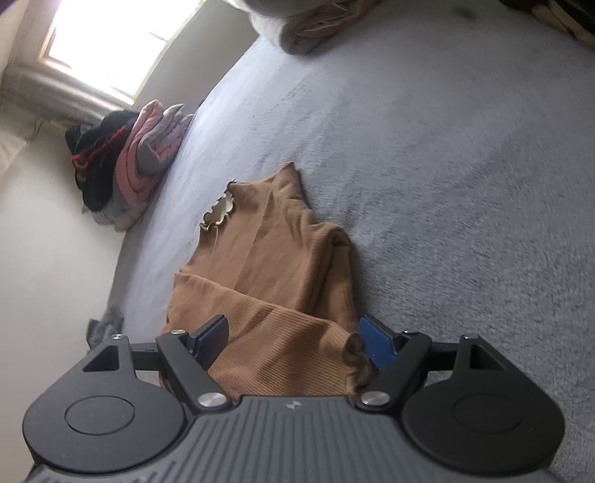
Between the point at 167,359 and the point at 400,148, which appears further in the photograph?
the point at 400,148

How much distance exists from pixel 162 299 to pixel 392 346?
20.94 inches

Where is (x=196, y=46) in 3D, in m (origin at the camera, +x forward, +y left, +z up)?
(1.708, 0.795, 1.691)

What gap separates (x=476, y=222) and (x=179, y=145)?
1335 mm

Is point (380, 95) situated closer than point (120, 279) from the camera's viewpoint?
Yes

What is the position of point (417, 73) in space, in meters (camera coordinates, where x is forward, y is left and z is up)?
(0.217, -0.126, 0.180)

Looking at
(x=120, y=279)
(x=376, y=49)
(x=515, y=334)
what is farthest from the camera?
(x=120, y=279)

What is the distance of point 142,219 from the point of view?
1.170 meters

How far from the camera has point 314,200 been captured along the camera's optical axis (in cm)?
26.9

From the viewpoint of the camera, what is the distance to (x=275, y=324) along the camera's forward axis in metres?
0.221

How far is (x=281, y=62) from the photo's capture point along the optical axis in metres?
0.560

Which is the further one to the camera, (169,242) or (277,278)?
(169,242)

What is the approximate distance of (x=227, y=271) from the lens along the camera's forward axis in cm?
34.4

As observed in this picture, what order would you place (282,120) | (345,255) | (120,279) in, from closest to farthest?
(345,255)
(282,120)
(120,279)

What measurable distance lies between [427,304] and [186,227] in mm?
526

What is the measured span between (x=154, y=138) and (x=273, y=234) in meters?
1.119

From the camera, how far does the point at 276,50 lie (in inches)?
25.75

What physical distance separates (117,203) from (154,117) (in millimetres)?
462

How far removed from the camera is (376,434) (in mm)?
43

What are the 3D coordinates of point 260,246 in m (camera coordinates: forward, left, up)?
(0.294, 0.036, 0.005)

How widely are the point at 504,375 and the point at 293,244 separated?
21.1 cm

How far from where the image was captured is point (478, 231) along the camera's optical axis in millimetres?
138

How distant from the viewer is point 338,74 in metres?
0.331
